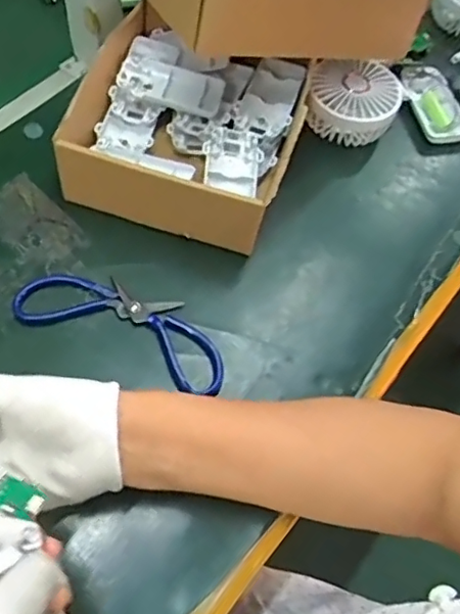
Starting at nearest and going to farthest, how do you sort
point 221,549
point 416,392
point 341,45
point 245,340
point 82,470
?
point 82,470
point 221,549
point 245,340
point 341,45
point 416,392

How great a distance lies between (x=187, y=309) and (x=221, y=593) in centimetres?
20.9

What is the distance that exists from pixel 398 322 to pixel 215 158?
210 millimetres

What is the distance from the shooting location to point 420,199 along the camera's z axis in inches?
21.78

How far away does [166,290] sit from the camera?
483 mm

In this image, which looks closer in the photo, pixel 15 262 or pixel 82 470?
pixel 82 470

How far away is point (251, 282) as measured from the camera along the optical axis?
503 mm

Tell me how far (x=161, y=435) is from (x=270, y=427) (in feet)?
0.232

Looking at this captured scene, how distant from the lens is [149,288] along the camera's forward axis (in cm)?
48.0

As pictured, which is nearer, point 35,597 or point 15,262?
point 35,597

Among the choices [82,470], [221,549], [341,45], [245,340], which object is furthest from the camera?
[341,45]

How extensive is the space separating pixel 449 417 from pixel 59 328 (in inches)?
11.31

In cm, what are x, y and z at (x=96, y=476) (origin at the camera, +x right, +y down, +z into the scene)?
(-8.1, 10.3, 35.7)

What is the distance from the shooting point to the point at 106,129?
1.774ft

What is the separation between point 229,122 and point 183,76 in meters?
0.063

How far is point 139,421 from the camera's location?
1.163ft

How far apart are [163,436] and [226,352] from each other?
0.122 meters

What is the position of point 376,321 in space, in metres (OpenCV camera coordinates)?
(0.120, 0.012, 0.498)

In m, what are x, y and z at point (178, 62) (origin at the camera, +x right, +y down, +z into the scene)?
(-0.049, -0.228, 0.559)

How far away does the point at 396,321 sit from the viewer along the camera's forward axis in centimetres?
49.8

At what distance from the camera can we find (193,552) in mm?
388

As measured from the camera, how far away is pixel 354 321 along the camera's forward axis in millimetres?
496

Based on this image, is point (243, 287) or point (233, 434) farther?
point (243, 287)
